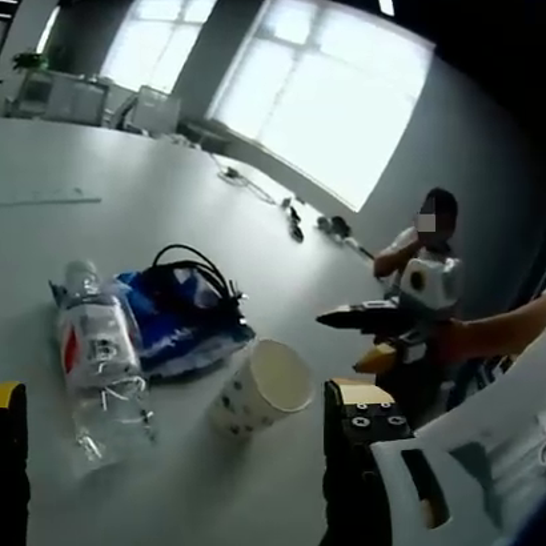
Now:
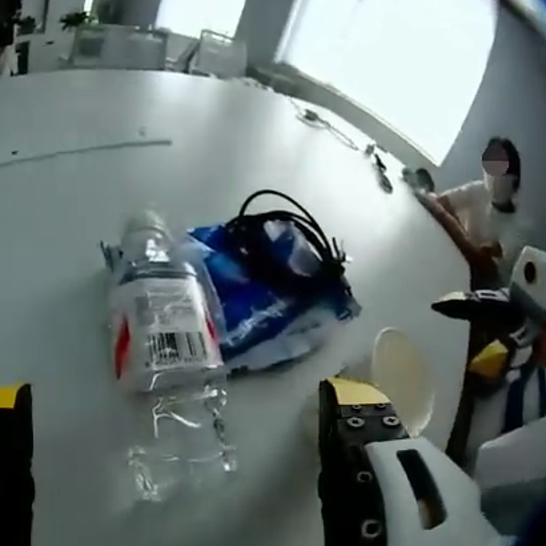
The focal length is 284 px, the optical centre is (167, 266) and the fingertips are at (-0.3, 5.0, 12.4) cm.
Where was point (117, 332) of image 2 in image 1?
[66, 340]
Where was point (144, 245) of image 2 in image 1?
[83, 283]
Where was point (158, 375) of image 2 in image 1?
[103, 364]
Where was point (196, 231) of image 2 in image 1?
[120, 276]
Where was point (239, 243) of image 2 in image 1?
[153, 287]
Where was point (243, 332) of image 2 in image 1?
[156, 349]
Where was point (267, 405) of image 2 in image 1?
[179, 402]
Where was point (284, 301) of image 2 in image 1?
[189, 328]
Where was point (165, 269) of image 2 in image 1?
[99, 299]
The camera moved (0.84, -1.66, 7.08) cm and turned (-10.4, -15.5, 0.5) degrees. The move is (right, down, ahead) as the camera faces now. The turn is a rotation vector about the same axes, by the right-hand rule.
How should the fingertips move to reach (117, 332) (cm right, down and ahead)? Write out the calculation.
In image 1: (66, 340)
Lens distortion: too large to triangulate
Estimated depth: about 14.1 cm
Right of the camera = (x - centre x) * depth / focal length = (117 - 167) * 14.1 / 284 = -2.5 cm
Down from the camera = (y - centre y) * depth / focal length = (332 - 266) * 14.1 / 284 = 3.3 cm
Offset = (right, down, depth) - fingertips = (-2.5, 3.3, 14.1) - (-0.3, 5.0, 12.4) = (-2.2, -1.7, 1.7) cm
Between the fingers? no
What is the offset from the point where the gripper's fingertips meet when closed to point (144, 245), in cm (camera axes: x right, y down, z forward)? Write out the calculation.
In image 1: (83, 283)
Lens distortion: too large to triangulate
Estimated depth: about 17.1 cm
Right of the camera = (x - centre x) * depth / focal length = (144 - 167) * 17.1 / 284 = -1.4 cm
Down from the camera = (y - centre y) * depth / focal length = (245 - 266) * 17.1 / 284 = -1.3 cm
Offset = (right, down, depth) - fingertips = (-1.4, -1.3, 17.1) - (-0.3, 5.0, 12.4) = (-1.1, -6.3, 4.7) cm
Between the fingers? no
